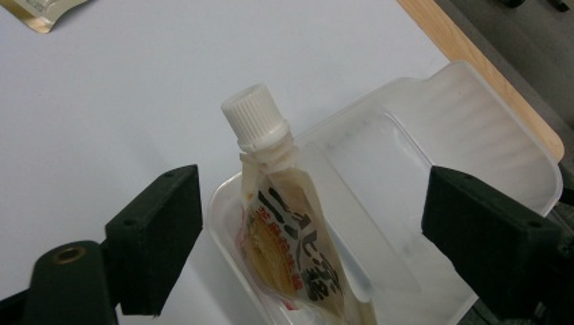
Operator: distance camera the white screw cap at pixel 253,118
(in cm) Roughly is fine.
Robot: 9
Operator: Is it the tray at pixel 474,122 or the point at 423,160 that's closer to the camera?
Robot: tray at pixel 474,122
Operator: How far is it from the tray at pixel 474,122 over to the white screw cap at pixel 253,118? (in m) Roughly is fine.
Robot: 0.24
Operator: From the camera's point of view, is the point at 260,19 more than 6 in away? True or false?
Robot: True.
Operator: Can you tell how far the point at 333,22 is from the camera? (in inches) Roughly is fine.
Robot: 13
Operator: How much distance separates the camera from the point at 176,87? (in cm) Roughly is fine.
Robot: 27
